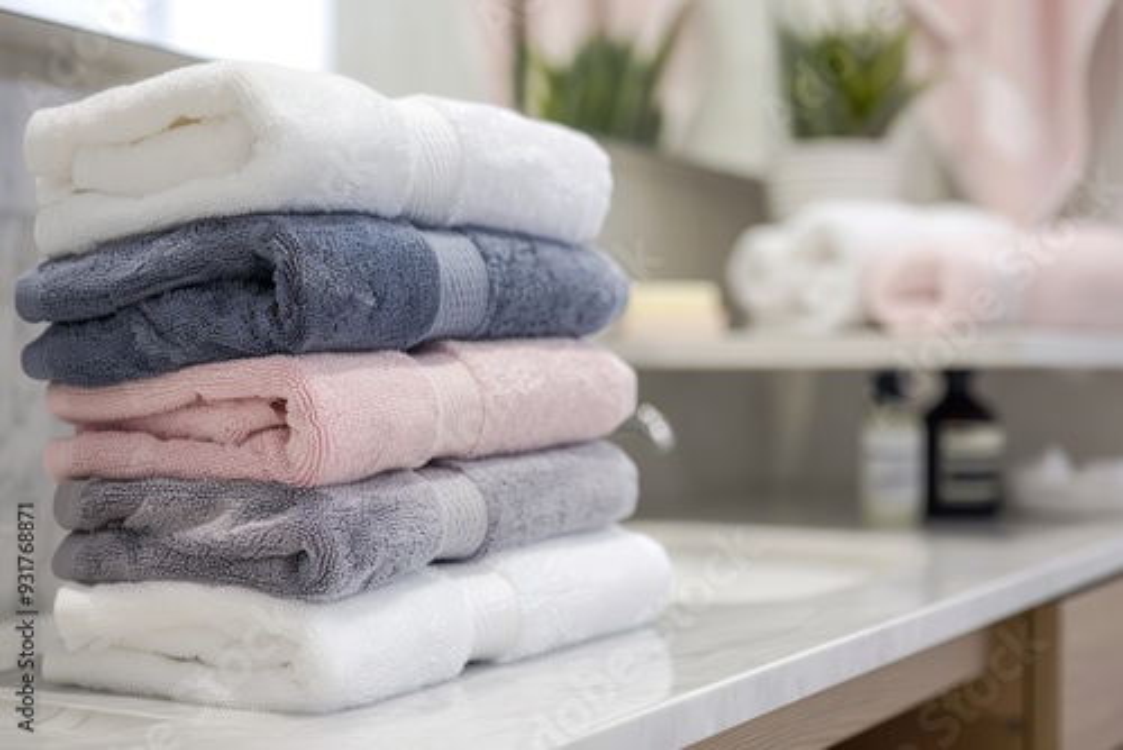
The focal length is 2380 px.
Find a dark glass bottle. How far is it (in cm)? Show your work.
Position in the image: (964, 454)
Endpoints: (960, 371), (966, 515)
Span in the image = sqrt((966 - 960)**2 + (515 - 371)**2) = 144 px
Physical span ~ 14.3 cm
Distance = focal length * physical span / span in the image = 2380 * 14.3 / 144 = 236.3 cm
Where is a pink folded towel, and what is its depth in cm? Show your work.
Position in the image: (342, 412)
Endpoints: (50, 443), (634, 389)
Span in the image = sqrt((634 - 50)**2 + (443 - 389)**2) = 586 px
Physical span ~ 32.4 cm
Distance = focal length * physical span / span in the image = 2380 * 32.4 / 586 = 131.6 cm
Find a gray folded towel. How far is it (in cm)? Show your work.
Position in the image: (304, 295)
Endpoints: (16, 308), (623, 277)
Span in the image = sqrt((623 - 16)**2 + (308 - 277)**2) = 608 px
Physical span ~ 33.1 cm
Distance = focal length * physical span / span in the image = 2380 * 33.1 / 608 = 129.6 cm
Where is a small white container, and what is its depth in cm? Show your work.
Position in the image: (890, 461)
Endpoints: (890, 373), (892, 526)
Span in the image = sqrt((892 - 890)**2 + (526 - 373)**2) = 153 px
Physical span ~ 14.8 cm
Distance = focal length * physical span / span in the image = 2380 * 14.8 / 153 = 230.2 cm
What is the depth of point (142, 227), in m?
1.31
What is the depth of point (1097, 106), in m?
2.65
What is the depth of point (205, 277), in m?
1.28
